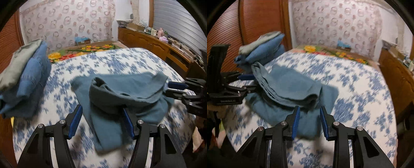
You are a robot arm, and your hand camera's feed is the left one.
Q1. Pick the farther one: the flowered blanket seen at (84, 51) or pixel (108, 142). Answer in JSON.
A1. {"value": "flowered blanket seen at (84, 51)"}

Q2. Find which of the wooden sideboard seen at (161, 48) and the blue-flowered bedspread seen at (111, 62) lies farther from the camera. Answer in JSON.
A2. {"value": "wooden sideboard"}

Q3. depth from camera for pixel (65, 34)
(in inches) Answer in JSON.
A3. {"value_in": 61.8}

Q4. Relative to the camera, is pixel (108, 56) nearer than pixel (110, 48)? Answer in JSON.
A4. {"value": true}

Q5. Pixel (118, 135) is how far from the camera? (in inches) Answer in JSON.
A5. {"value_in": 4.4}

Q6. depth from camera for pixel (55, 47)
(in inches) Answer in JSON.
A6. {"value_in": 66.3}

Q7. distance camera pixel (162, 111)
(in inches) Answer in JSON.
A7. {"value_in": 5.4}

